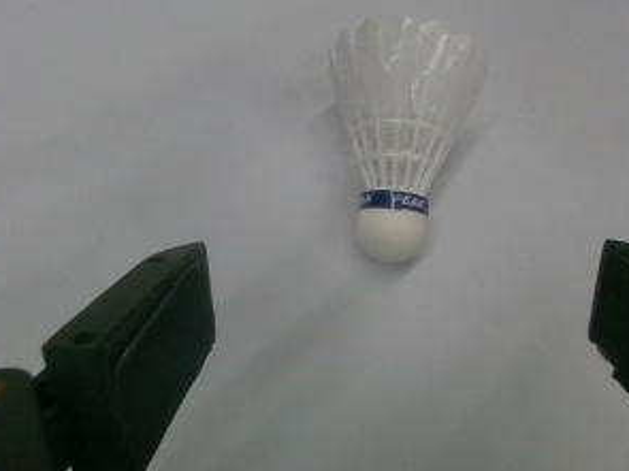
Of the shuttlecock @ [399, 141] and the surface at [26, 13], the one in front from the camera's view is the shuttlecock @ [399, 141].
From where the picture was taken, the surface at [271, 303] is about 16 centimeters away.
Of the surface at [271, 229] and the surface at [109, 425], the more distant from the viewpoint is the surface at [271, 229].
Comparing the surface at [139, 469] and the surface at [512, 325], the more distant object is the surface at [512, 325].
